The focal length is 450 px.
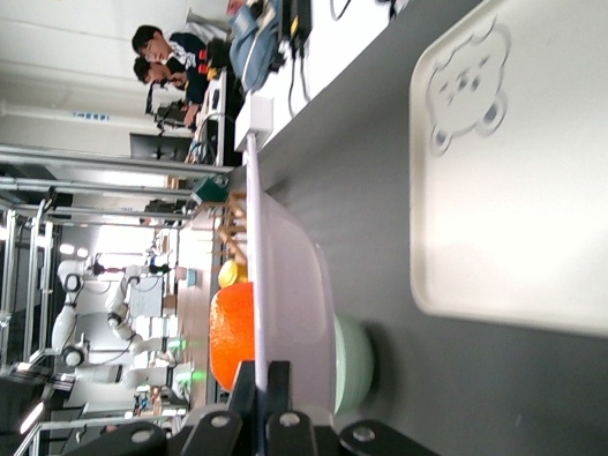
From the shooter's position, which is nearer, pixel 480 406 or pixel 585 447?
pixel 585 447

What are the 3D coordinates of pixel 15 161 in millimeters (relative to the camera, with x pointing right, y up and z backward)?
(-736, 171, -1104)

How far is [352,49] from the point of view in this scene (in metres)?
0.700

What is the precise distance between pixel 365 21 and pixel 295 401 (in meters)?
0.632

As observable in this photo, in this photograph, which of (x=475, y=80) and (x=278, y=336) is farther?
(x=475, y=80)

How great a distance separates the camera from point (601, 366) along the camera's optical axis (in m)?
0.281

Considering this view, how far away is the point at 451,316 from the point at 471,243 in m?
0.074

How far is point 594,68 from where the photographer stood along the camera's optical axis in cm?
29.6

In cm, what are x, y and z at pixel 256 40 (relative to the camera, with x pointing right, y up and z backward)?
(-12.0, 47.0, -112.4)

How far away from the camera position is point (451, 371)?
0.414 m

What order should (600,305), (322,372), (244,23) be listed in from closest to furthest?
(322,372)
(600,305)
(244,23)

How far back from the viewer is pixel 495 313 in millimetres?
363

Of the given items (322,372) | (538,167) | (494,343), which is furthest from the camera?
(494,343)

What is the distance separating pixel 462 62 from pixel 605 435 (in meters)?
0.320

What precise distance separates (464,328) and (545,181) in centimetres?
14.7

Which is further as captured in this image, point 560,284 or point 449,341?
point 449,341

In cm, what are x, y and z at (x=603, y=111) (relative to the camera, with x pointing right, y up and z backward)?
(18.9, 7.3, -28.8)

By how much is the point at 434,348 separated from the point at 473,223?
132mm

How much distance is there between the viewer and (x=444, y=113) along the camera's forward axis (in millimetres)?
444

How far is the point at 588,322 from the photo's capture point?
28.8cm

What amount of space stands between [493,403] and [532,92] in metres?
0.245

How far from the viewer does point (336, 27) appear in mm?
770

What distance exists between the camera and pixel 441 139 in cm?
44.7
